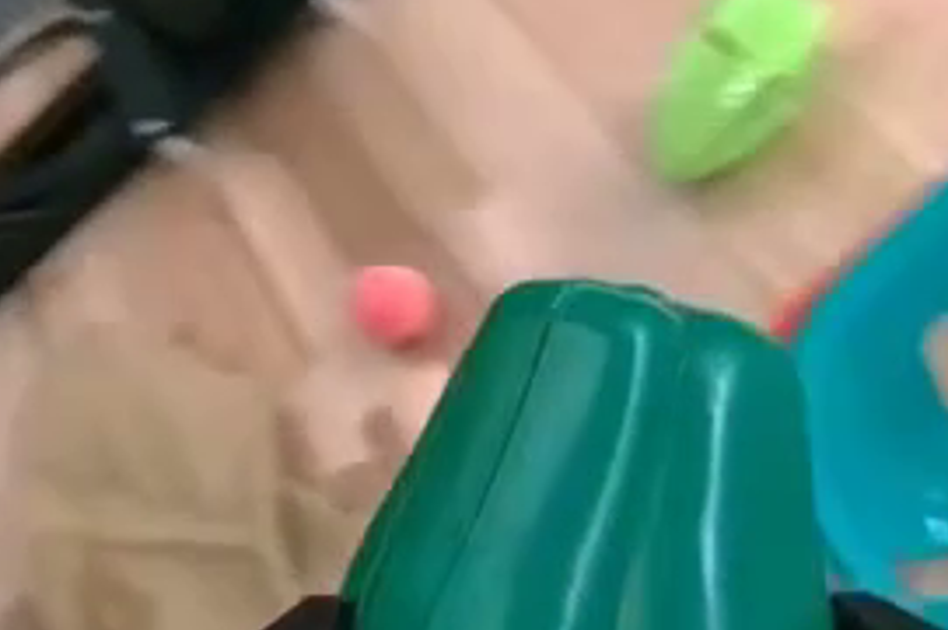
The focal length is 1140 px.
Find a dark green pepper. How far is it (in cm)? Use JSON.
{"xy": [589, 589], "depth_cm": 9.4}
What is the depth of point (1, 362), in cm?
58.5
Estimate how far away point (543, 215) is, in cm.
45.2
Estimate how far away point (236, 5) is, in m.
0.548
